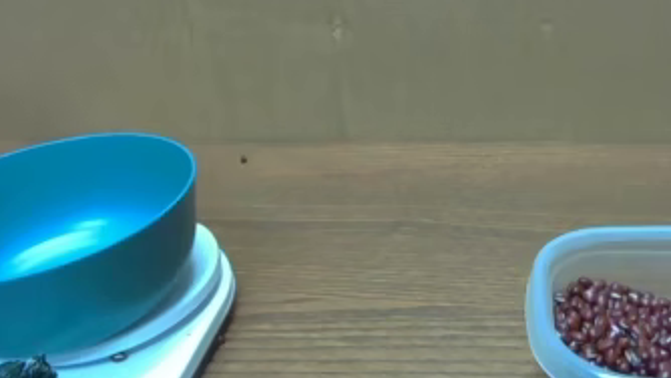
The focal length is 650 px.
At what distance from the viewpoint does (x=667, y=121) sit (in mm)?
564

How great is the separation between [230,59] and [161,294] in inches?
13.18

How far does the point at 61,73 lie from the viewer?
0.70 m

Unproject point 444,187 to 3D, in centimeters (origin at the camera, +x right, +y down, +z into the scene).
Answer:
(9.3, -0.1, 54.4)

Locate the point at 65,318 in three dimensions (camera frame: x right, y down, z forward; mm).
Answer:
(-130, 62, 327)

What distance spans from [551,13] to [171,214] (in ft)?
1.24

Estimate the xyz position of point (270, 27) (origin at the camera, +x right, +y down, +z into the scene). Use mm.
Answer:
(-61, -155, 621)

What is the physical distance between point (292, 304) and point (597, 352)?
0.21 m

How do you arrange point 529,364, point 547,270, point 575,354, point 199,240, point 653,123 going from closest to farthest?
point 575,354, point 547,270, point 529,364, point 199,240, point 653,123

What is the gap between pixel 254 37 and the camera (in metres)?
0.63

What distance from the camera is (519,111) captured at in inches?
23.45

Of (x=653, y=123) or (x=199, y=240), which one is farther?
(x=653, y=123)

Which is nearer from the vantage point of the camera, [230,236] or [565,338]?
[565,338]

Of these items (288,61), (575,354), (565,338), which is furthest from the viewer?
(288,61)

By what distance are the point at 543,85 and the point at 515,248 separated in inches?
7.59

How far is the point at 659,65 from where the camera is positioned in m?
0.54

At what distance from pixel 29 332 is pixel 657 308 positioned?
1.002ft

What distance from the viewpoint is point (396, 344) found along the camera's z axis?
0.38 metres

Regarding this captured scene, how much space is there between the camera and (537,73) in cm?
57.4

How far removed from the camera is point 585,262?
32.5 cm

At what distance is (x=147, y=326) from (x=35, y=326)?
0.06 meters

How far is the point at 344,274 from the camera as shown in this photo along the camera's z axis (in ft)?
1.49

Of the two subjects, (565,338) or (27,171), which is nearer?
(565,338)
